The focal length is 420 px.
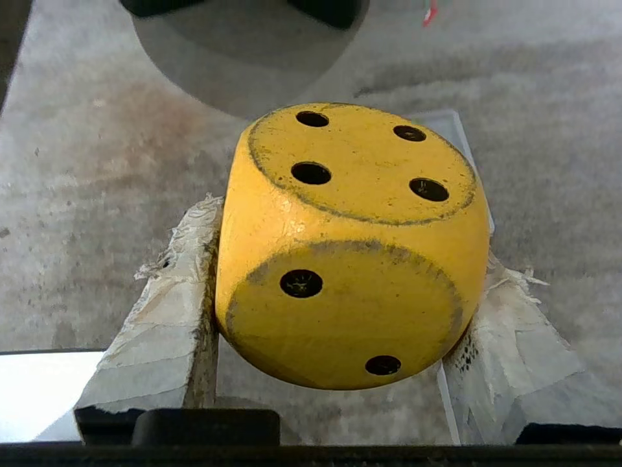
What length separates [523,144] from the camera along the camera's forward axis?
0.82 m

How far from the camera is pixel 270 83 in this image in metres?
0.92

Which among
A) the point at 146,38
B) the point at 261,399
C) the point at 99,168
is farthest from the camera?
the point at 146,38

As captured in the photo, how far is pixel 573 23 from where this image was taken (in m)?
0.94

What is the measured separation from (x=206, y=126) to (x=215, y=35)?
270 millimetres

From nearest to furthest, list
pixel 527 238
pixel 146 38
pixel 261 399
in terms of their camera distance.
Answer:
pixel 261 399, pixel 527 238, pixel 146 38

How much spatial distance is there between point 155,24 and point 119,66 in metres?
0.15

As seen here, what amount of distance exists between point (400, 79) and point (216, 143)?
0.42 m

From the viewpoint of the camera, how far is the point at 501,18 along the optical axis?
96.0cm

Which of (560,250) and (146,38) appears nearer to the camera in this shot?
(560,250)

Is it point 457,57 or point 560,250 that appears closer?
point 560,250

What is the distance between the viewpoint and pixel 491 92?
877mm

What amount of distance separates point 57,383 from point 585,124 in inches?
38.56

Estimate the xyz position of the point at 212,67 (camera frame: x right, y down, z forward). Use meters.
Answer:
(-0.228, -0.382, 0.947)

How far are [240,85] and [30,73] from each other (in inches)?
21.13

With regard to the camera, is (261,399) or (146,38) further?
(146,38)

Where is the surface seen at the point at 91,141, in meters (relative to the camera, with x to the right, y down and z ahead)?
(-0.482, -0.201, 0.883)

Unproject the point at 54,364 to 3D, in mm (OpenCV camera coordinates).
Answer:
(-284, 145, 440)

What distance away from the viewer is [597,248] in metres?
0.73

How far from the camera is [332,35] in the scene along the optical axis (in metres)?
0.97

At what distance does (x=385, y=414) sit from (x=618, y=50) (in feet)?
2.93

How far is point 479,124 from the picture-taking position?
2.780 feet

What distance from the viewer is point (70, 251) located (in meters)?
0.78
